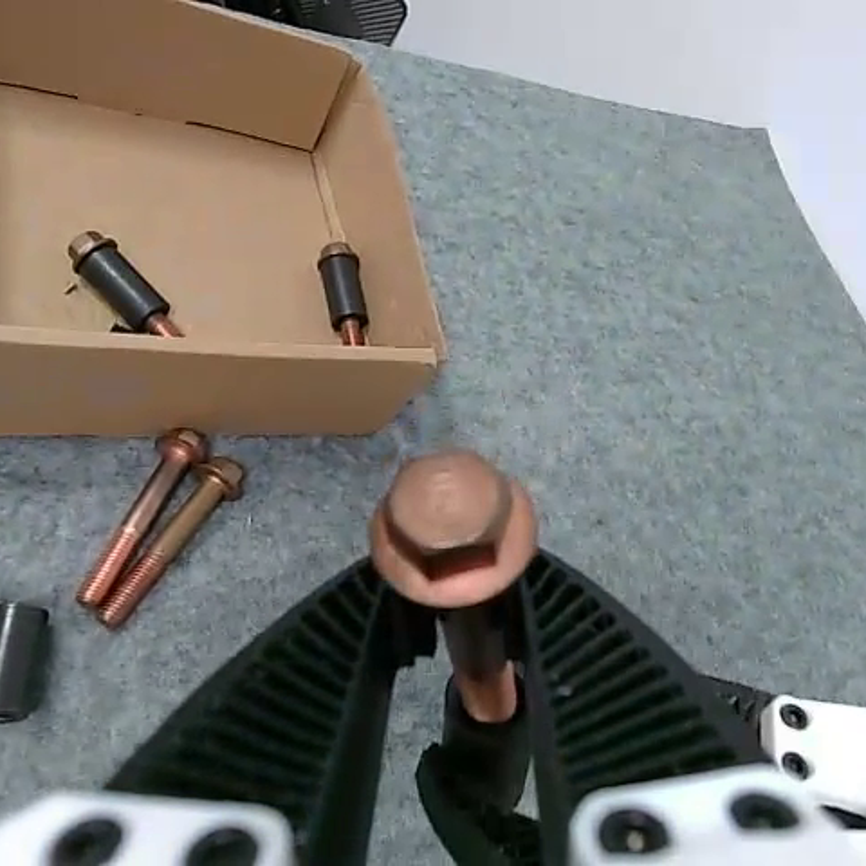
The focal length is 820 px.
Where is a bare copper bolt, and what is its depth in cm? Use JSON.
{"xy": [219, 477], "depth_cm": 33.7}
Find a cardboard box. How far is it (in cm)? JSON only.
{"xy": [208, 136], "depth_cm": 43.6}
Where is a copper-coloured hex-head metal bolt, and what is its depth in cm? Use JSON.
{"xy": [451, 527], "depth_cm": 10.9}
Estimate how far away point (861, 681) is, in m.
0.443
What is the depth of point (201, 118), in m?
0.429
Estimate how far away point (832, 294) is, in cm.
67.4
